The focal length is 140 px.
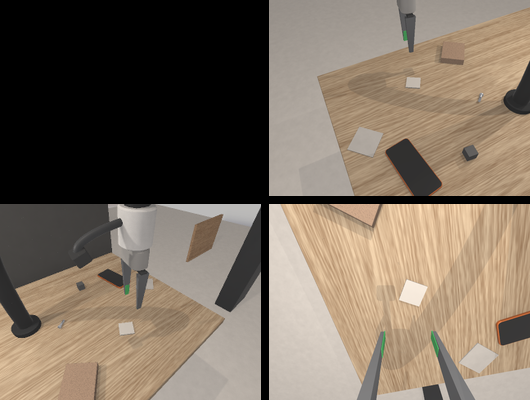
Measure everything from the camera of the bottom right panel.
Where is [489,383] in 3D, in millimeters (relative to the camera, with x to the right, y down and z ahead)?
(1081, 969, 1682)

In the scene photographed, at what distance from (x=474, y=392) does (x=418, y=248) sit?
6.855ft

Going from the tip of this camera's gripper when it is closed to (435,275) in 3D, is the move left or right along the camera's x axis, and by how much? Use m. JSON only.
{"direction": "right", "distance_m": 0.066}

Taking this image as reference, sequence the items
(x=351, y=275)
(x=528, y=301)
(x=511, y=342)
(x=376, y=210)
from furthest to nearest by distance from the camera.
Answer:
(x=511, y=342), (x=528, y=301), (x=351, y=275), (x=376, y=210)

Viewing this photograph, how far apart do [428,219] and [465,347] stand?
0.33 m

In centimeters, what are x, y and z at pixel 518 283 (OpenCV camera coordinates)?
(26.8, -4.3, 31.7)

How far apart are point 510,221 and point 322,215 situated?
357 millimetres

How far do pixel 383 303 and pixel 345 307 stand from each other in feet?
0.29

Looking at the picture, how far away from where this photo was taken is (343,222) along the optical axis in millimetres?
266

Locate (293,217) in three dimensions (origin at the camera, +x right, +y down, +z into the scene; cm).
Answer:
(-19.7, -15.6, 26.1)

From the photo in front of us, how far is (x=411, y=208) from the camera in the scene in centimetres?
26.0

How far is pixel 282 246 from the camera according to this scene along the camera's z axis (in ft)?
3.56

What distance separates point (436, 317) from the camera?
0.34m

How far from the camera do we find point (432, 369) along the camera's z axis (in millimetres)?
406

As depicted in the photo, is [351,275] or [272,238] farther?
[272,238]

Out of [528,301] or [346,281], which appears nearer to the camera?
[346,281]

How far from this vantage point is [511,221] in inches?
10.72

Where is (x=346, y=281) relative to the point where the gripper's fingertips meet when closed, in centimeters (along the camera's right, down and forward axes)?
(-12.7, -8.8, 11.9)

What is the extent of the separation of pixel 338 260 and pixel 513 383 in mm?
2321

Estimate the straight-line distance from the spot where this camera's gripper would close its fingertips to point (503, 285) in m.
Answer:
0.27

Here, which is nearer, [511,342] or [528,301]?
[528,301]

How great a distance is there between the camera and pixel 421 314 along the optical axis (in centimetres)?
34.1

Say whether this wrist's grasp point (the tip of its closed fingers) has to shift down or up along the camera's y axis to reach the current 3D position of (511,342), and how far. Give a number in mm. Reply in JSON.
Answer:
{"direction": "down", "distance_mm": 64}

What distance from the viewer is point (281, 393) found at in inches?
65.49

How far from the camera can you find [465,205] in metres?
0.26

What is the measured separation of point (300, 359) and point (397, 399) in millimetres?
1215

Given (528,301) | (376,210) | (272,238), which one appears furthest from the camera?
(272,238)
